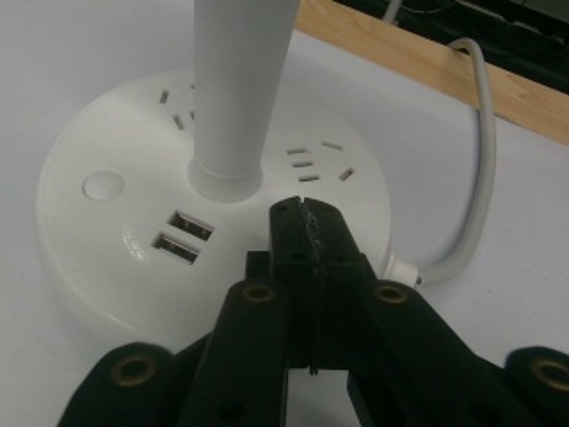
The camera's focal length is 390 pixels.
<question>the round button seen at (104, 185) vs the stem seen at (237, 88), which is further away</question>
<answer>the round button</answer>
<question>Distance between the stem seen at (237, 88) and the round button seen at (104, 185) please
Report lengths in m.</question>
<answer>approx. 0.063 metres</answer>
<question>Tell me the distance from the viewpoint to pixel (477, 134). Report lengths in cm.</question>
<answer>approx. 21.8 centimetres</answer>
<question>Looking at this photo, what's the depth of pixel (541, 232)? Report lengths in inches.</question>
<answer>approx. 7.3 inches</answer>
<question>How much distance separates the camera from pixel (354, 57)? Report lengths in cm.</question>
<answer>approx. 23.7 centimetres</answer>
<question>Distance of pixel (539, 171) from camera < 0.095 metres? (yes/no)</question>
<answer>no</answer>
